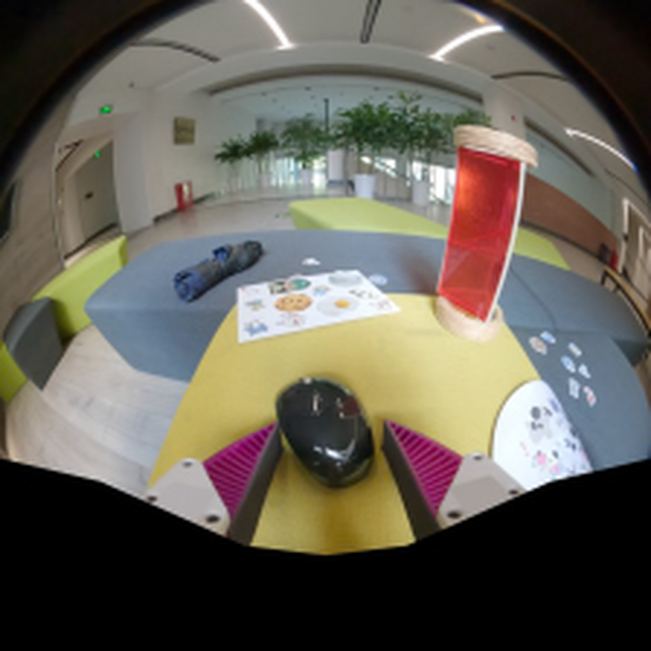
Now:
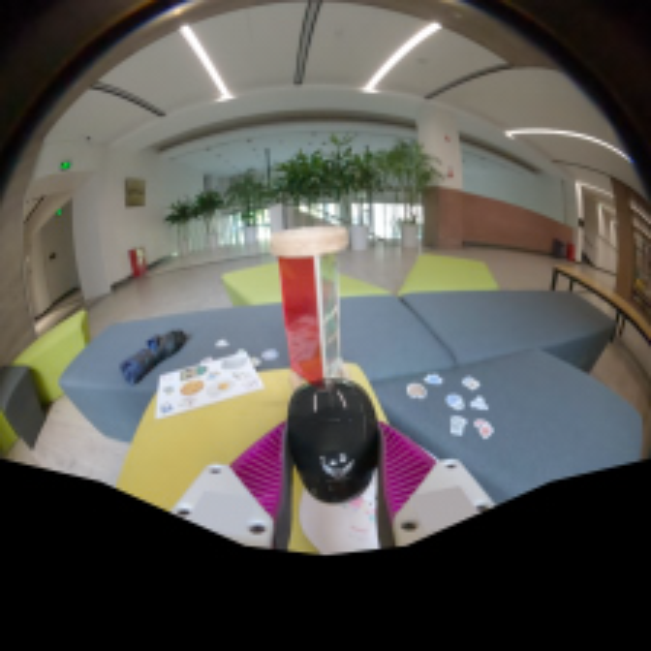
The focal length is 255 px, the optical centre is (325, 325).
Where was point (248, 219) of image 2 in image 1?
[304, 162]
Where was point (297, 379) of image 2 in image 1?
[449, 306]
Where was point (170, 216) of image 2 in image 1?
[220, 154]
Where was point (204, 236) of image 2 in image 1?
[256, 175]
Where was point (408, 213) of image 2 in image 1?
hidden
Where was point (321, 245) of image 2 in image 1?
[527, 154]
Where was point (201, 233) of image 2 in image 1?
[253, 172]
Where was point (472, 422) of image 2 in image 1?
[582, 388]
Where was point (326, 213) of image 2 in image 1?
[387, 166]
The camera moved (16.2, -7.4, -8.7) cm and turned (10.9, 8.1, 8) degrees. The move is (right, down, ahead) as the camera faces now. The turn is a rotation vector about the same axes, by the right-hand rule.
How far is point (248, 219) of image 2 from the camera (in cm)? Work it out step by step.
Same point in image 1: (304, 162)
Lens distortion: too large to triangulate
Estimated depth ≈ 545.8 cm
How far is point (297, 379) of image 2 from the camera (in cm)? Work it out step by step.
Same point in image 1: (449, 306)
Lens distortion: too large to triangulate
Estimated depth ≈ 41.3 cm
